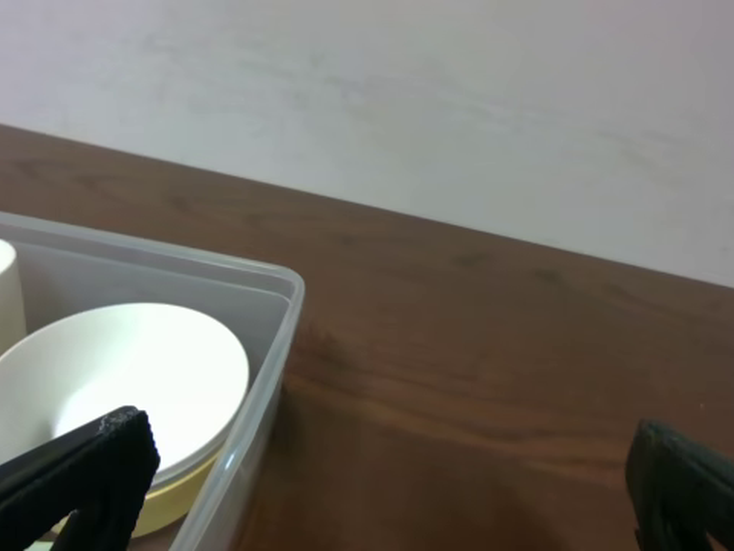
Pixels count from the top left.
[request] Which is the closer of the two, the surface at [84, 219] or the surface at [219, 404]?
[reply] The surface at [219, 404].
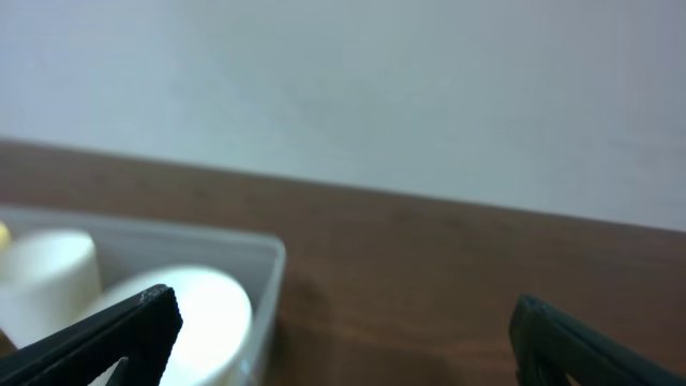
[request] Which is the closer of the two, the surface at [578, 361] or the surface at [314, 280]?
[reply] The surface at [578, 361].
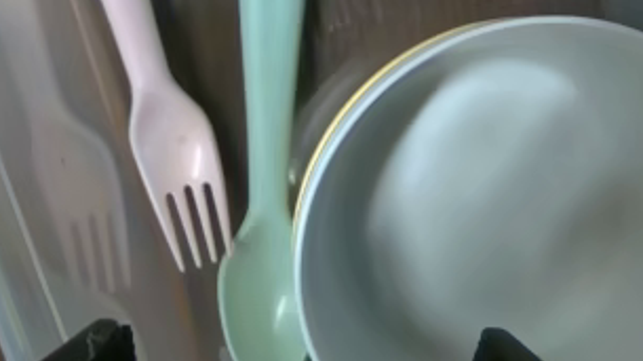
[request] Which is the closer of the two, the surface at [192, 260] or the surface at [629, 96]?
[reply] The surface at [629, 96].
